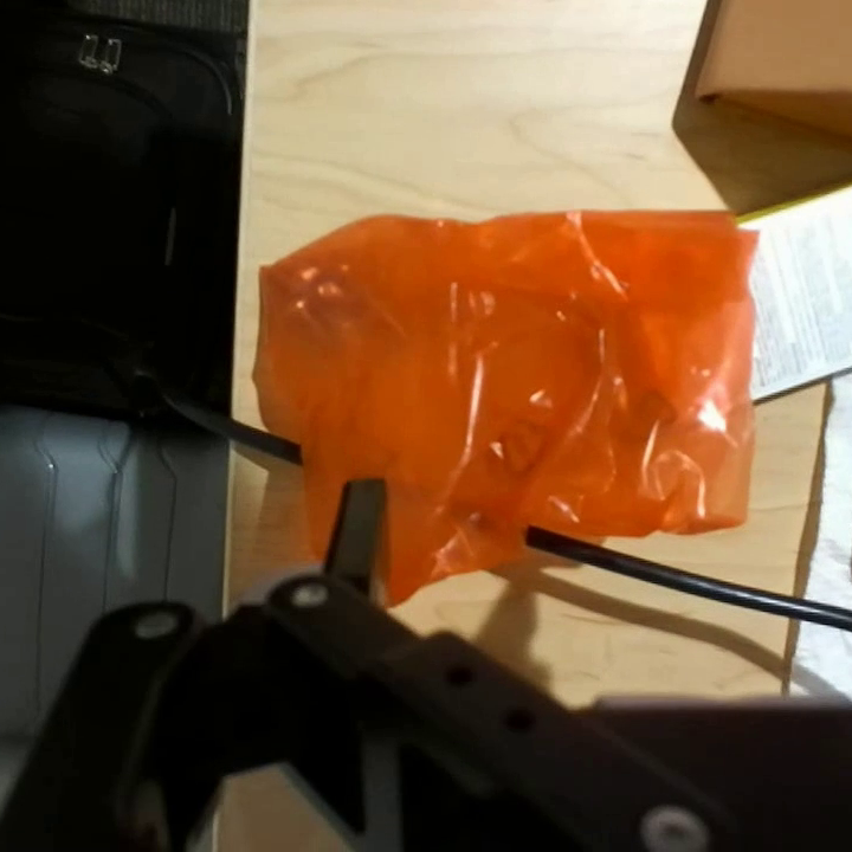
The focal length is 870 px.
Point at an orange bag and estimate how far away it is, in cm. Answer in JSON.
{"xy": [518, 391], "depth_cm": 23.2}
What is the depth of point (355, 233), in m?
0.257
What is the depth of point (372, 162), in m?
0.271
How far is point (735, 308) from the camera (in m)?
0.236
